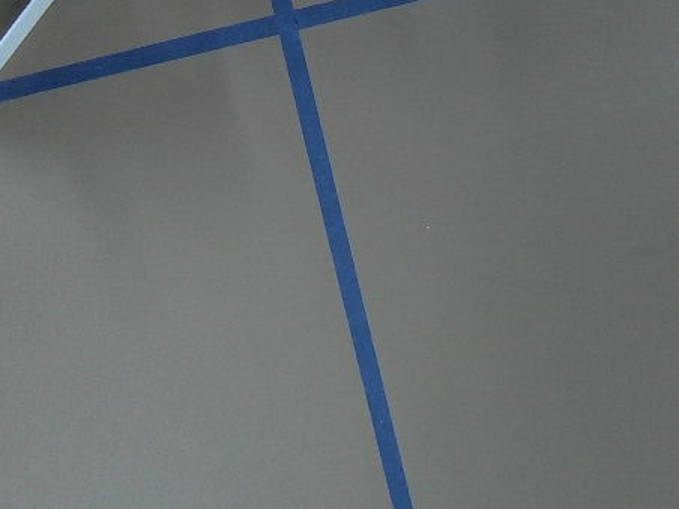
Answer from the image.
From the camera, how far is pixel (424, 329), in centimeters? 36 centimetres.
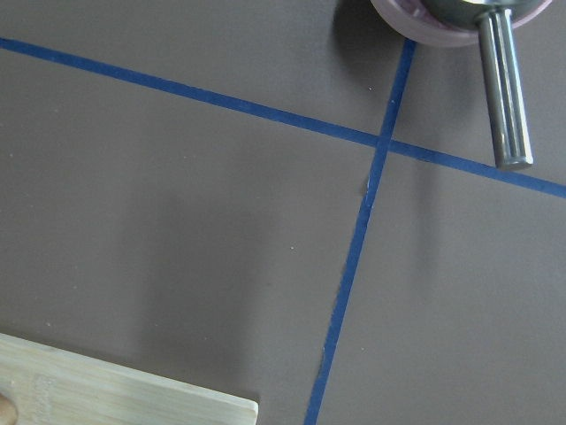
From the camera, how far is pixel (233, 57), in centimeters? 34 centimetres.
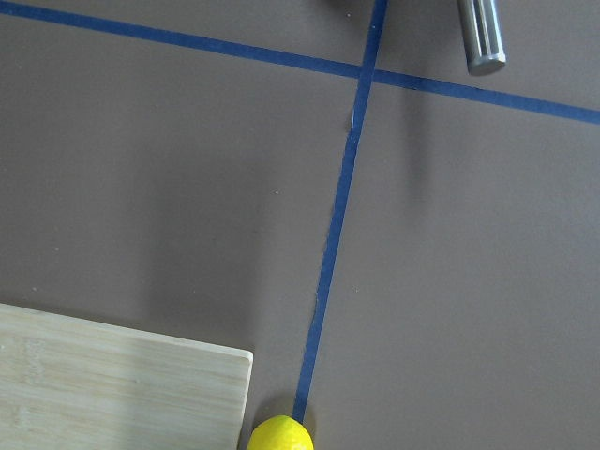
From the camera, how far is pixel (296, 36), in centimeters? 34 centimetres.
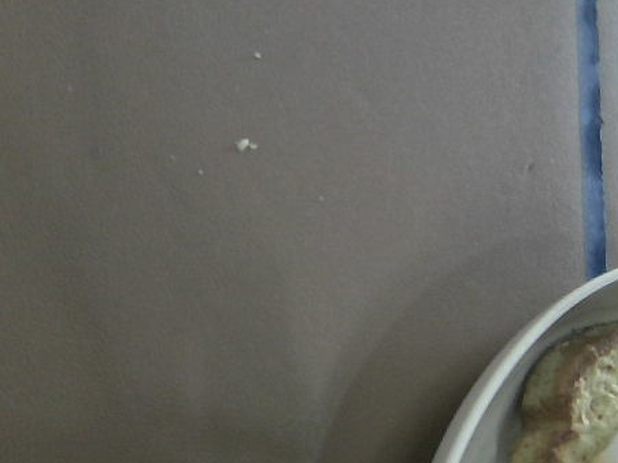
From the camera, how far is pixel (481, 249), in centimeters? 19 centimetres.
